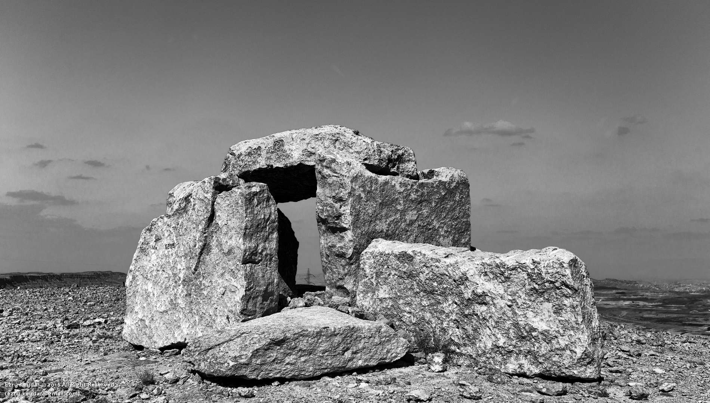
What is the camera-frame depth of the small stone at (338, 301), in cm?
855.5
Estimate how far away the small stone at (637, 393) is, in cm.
619.5
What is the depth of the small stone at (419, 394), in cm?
583.6
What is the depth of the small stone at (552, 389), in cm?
615.2
